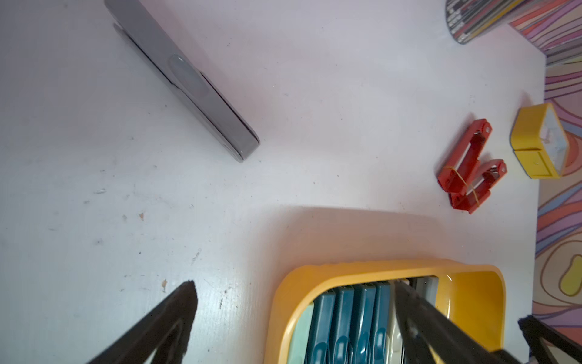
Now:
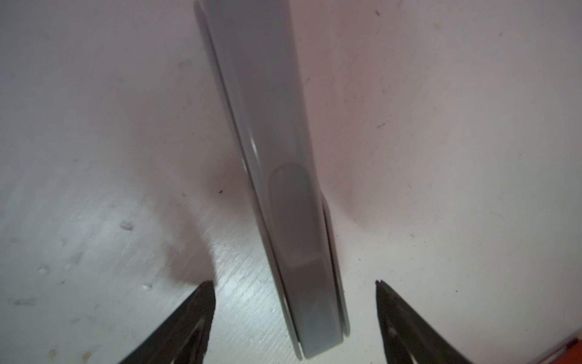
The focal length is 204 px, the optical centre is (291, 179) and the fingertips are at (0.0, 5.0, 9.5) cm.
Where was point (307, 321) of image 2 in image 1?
[233, 134]
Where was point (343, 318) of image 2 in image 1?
[253, 133]
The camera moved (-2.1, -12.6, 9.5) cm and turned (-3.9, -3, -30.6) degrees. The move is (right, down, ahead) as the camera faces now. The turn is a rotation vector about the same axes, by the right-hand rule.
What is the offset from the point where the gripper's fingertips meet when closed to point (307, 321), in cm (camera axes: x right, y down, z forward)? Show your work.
Same point in image 1: (233, 134)
Lens distortion: small
With the camera's turn undone = (233, 134) rotated by (3.9, 3, 30.6) degrees = (278, 99)
Shift in y = 99 − 321 = -222 px
Pixels from centre = 99 − 179 = -80 px
Depth = (focal length × move down − pixels from centre × move ahead) / shift = (204 × (-12.6) − (-80) × 9.5) / (-222) = (-2570.4 − (-760)) / (-222) = -1810.4 / (-222) = 8.2 cm
Right of the camera ≈ 0.6 cm
Down from the camera ≈ 5.3 cm
Offset = (right, down, depth) − fingertips = (0.6, 5.3, 8.2) − (0.0, 5.0, 9.5) = (0.6, 0.3, -1.3) cm
Between the fingers? yes
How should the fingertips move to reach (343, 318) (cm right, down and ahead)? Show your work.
Same point in image 1: (253, 133)
Lens distortion: small
With the camera's turn undone = (253, 133) rotated by (3.9, 3, 30.6) degrees = (296, 109)
Shift in y = 109 − 318 = -209 px
Pixels from centre = 109 − 179 = -70 px
Depth = (focal length × move down − pixels from centre × move ahead) / shift = (204 × (-12.6) − (-70) × 9.5) / (-209) = (-2570.4 − (-665)) / (-209) = -1905.4 / (-209) = 9.1 cm
Right of the camera ≈ 2.3 cm
Down from the camera ≈ 5.9 cm
Offset = (right, down, depth) − fingertips = (2.3, 5.9, 9.1) − (0.0, 5.0, 9.5) = (2.3, 0.9, -0.4) cm
Between the fingers? maybe
